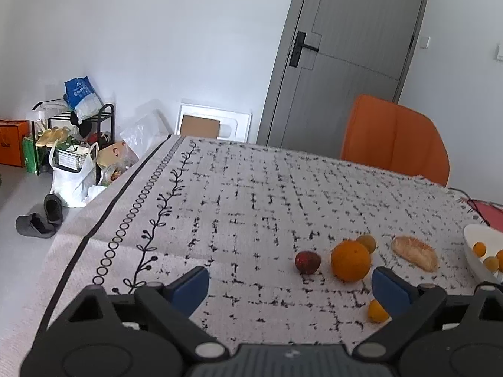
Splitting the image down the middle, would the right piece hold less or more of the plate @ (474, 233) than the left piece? more
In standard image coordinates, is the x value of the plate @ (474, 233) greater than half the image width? yes
